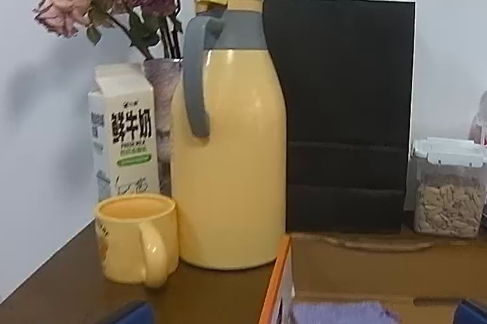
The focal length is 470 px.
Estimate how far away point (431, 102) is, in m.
0.73
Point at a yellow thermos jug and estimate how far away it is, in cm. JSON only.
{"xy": [229, 112], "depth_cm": 48.9}
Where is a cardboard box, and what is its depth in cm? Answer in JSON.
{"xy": [124, 146], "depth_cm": 57.8}
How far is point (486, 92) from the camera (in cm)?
71.9
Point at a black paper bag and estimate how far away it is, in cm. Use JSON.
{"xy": [341, 55], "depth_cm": 61.2}
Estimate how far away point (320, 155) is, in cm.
64.6
